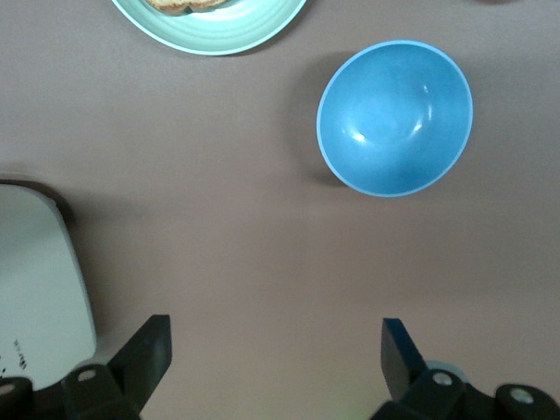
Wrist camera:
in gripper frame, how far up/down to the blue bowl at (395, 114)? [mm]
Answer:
132 millimetres up
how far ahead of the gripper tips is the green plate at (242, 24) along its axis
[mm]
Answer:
180 millimetres
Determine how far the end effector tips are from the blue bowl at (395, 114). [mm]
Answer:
265 millimetres
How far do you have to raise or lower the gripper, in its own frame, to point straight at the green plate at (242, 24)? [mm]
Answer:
209 millimetres up
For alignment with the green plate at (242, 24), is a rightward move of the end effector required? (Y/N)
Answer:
N
